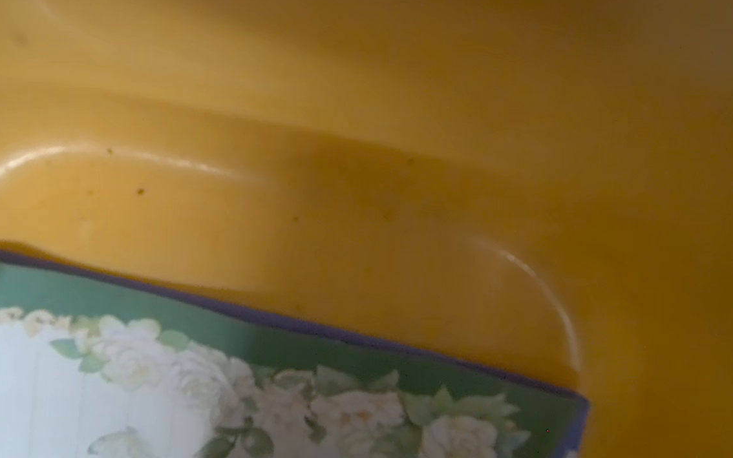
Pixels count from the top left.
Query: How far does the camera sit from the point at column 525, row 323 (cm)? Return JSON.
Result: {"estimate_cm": 8.8}
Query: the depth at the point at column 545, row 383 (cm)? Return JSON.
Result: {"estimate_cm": 8.9}
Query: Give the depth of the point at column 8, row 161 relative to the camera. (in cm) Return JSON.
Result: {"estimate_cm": 7.2}
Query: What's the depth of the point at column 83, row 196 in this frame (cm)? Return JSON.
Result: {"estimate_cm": 7.5}
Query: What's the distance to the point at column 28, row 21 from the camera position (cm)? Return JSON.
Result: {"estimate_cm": 7.3}
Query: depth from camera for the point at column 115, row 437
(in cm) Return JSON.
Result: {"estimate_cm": 7.8}
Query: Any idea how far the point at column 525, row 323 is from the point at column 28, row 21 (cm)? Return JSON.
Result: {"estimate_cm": 10.5}
